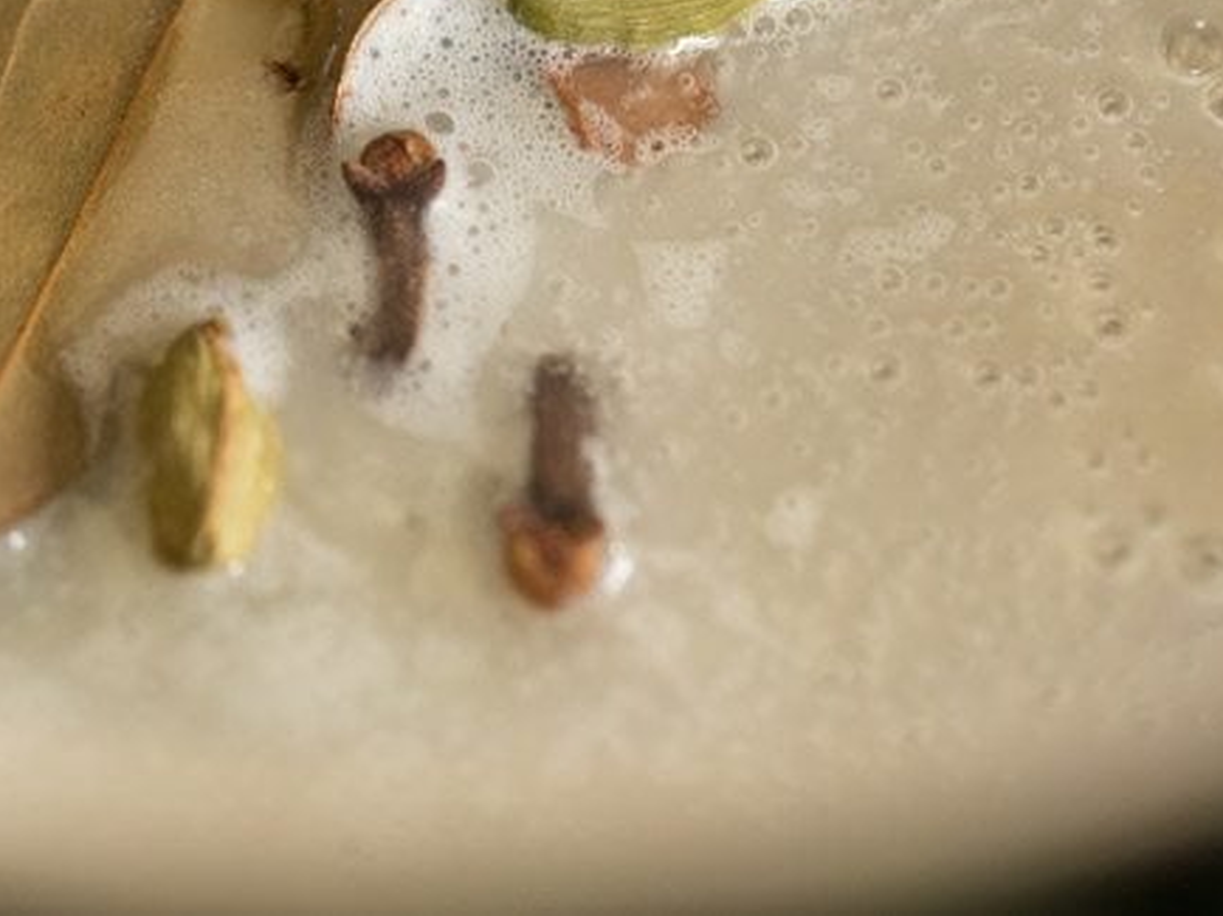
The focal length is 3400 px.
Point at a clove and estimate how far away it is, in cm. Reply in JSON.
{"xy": [556, 494], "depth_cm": 18.9}
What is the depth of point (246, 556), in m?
0.187
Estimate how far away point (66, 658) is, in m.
0.186
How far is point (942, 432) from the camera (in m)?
0.190
